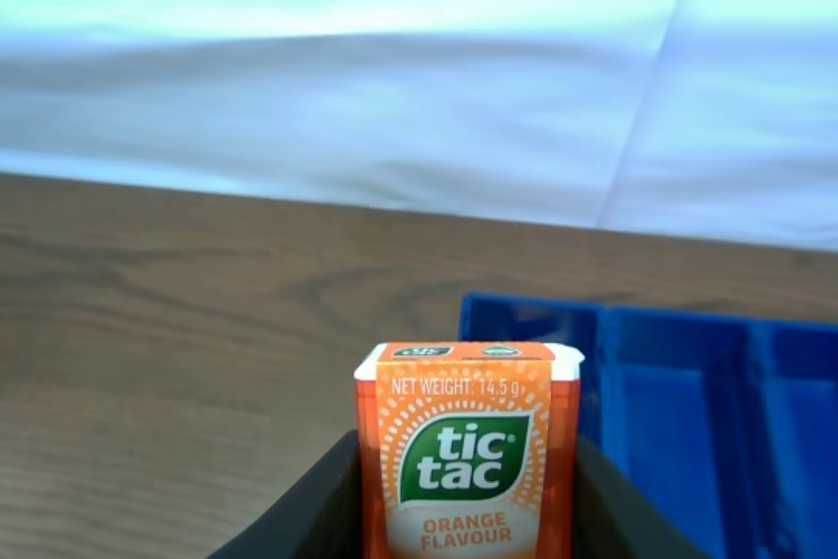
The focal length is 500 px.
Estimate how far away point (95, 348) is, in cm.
41.6
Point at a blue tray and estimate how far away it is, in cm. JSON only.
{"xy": [770, 421], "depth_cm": 30.7}
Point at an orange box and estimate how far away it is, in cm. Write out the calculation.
Location: (466, 404)
Endpoints: (362, 451), (574, 451)
Size in the image = 574 - 362 = 212 px
True size ≈ 3.5 cm
Distance from the camera = focal length * true size / size in the image = 500 * 3.5 / 212 = 8.3 cm
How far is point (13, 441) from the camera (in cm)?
37.6
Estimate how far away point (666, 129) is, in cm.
35.4
